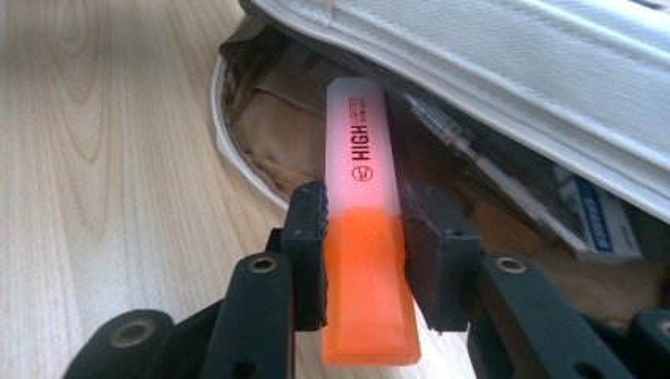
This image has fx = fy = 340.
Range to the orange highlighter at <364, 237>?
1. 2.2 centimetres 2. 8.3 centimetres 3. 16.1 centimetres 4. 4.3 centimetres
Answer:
2.
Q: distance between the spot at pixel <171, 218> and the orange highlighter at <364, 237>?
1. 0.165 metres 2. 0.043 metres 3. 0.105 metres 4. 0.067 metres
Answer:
3.
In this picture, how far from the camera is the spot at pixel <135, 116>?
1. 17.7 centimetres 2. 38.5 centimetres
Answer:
1.
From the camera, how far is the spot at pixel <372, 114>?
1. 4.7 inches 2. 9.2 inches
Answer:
1.
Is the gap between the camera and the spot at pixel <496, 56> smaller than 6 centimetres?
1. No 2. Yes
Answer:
1.
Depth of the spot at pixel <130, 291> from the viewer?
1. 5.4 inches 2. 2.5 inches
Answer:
1.
